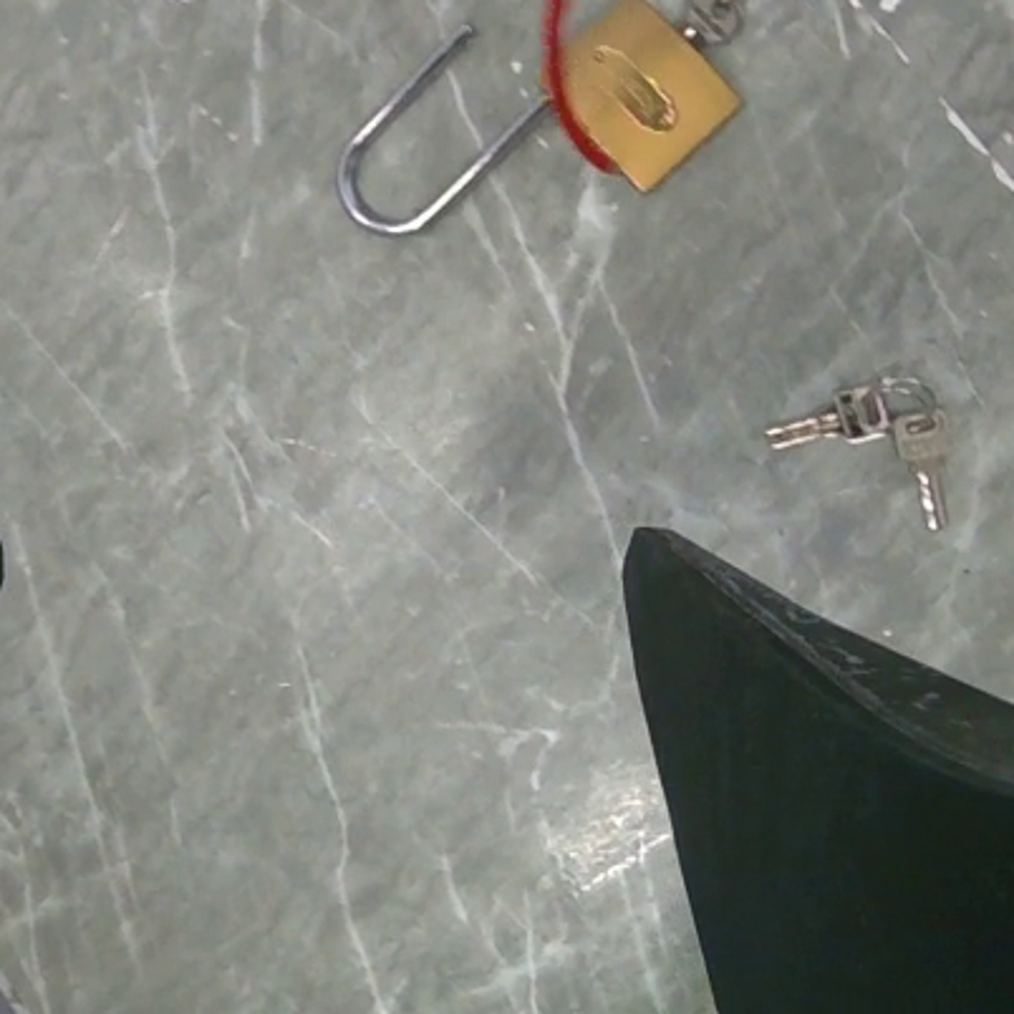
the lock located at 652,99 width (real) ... 56 millimetres
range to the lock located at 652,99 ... 375 millimetres
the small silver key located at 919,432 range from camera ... 372 millimetres
